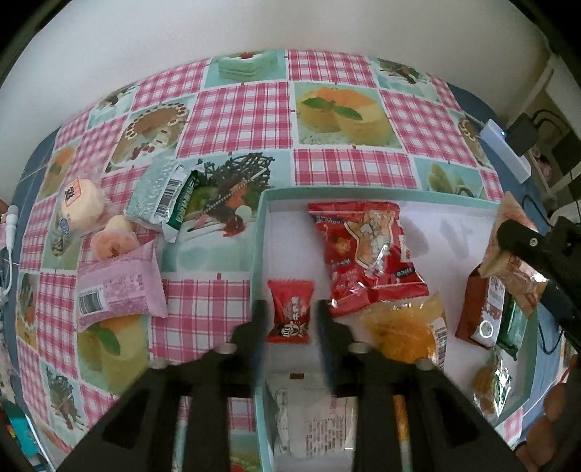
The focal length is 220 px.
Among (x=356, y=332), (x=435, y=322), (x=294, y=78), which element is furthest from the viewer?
(x=294, y=78)

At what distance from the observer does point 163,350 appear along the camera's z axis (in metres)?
0.15

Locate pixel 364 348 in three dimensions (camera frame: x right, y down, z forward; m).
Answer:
(0.029, 0.039, 0.078)

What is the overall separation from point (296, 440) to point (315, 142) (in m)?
0.26

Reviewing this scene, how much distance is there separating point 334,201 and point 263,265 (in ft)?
0.24

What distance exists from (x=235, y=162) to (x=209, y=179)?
2.9 centimetres

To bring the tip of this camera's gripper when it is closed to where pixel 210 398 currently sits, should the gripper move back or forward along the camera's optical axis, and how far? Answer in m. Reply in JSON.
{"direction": "back", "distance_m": 0.078}

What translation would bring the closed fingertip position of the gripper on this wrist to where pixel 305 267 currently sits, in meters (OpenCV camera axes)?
(0.012, -0.022, 0.035)

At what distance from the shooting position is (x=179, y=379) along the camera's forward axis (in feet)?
0.20

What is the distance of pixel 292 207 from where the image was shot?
171mm

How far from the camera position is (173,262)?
169 mm

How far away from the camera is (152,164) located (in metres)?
0.17

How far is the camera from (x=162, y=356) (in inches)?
5.73

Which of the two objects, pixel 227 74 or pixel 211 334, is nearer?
pixel 211 334

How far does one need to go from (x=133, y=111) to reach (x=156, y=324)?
31.3cm

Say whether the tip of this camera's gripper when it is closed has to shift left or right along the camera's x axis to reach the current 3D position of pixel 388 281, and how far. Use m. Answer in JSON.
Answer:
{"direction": "right", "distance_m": 0.062}

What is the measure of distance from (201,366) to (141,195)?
0.16 metres

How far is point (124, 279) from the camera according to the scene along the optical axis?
0.432 ft

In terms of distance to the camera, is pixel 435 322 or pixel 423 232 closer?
pixel 435 322

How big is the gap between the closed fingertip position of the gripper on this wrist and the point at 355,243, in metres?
0.06

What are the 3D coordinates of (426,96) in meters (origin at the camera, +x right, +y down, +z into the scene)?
(0.212, -0.239, 0.236)

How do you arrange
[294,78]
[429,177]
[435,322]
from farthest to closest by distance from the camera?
[294,78] > [429,177] > [435,322]

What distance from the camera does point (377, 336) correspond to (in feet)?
0.43

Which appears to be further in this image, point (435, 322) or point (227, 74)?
point (227, 74)

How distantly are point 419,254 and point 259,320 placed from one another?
0.14 metres

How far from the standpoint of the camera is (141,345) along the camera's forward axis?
0.15m

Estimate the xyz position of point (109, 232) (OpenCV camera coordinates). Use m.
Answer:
(-0.146, -0.014, 0.138)
